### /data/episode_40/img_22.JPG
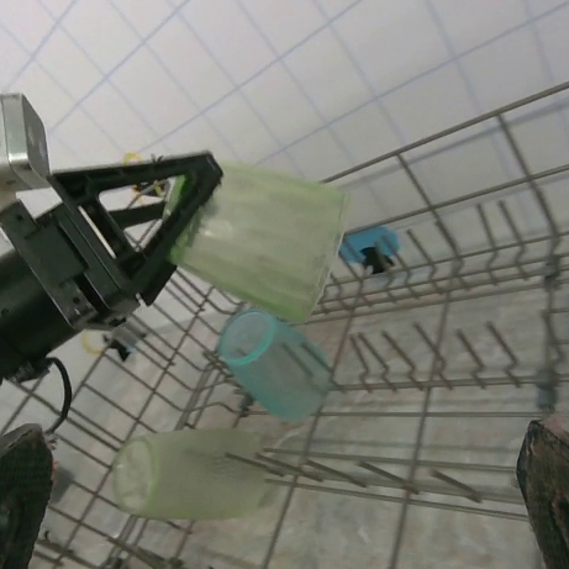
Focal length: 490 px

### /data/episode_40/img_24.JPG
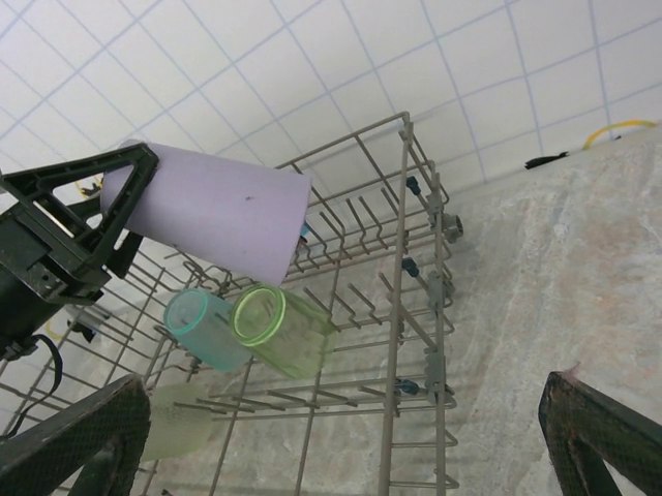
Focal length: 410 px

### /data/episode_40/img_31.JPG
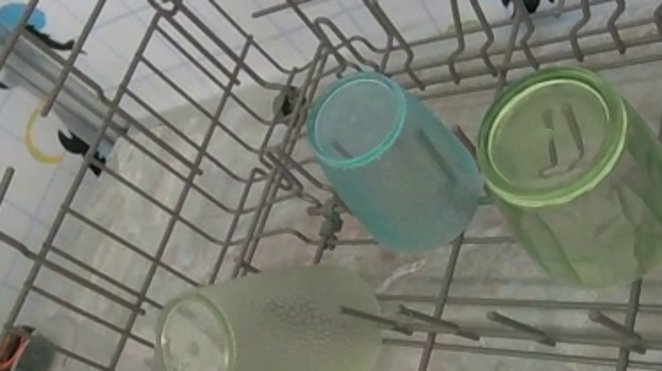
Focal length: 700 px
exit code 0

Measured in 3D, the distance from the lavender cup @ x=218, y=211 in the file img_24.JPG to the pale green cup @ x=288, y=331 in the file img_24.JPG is 16.0 centimetres.
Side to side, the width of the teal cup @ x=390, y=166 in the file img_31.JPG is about 6.5 centimetres.
